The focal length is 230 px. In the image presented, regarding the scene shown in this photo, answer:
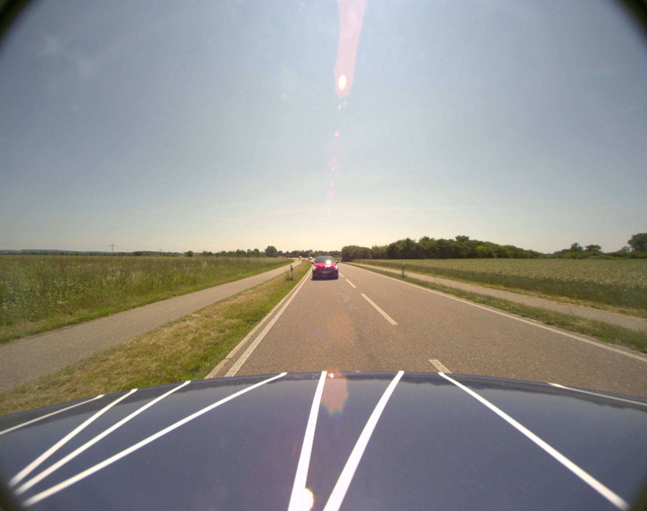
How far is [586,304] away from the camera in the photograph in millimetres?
9726

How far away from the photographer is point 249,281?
61.2 ft

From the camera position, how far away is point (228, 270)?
22.4 meters

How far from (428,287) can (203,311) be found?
9.90m

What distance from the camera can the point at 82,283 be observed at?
1133 centimetres

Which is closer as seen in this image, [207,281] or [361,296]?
[361,296]

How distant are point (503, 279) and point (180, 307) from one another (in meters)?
18.5

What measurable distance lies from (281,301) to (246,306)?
133 cm

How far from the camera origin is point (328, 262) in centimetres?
1859

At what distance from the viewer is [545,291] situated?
39.3 ft

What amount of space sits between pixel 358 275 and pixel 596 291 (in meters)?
12.6

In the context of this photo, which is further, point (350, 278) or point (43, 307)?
point (350, 278)

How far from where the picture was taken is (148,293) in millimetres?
10872

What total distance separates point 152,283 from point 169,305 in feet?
12.8

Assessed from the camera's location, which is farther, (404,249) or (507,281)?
(404,249)

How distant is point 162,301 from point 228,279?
9579 millimetres

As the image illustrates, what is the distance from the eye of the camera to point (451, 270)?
2091 centimetres

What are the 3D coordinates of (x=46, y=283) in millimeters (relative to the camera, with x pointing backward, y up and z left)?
(-9200, -1029, 11261)

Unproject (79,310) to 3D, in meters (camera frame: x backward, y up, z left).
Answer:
(-7.87, -1.81, 8.50)

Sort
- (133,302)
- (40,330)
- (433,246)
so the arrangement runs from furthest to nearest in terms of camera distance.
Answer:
(433,246), (133,302), (40,330)

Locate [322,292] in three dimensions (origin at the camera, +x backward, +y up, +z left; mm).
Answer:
(-10756, -1613, 124)

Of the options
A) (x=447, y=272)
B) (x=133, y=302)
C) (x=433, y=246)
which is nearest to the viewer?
(x=133, y=302)

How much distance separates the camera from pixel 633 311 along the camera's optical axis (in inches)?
331
